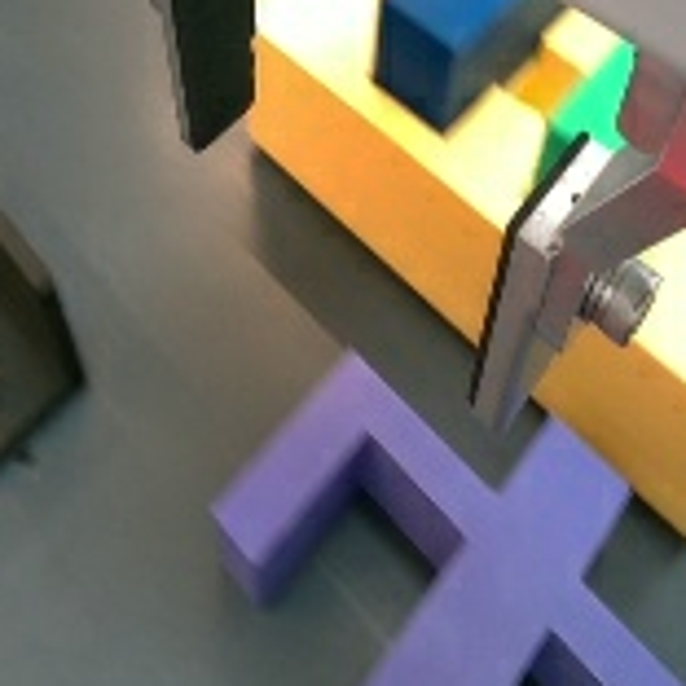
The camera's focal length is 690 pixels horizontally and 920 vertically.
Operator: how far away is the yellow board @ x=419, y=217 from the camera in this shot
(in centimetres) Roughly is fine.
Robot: ~27 cm
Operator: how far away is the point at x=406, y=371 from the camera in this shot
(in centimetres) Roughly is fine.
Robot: ~28 cm
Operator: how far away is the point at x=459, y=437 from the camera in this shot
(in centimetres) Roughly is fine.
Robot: ~27 cm
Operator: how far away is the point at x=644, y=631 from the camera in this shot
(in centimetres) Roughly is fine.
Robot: ~24 cm
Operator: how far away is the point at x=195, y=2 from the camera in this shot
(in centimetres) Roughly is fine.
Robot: ~16 cm
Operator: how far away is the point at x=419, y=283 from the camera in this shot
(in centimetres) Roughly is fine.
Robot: ~29 cm
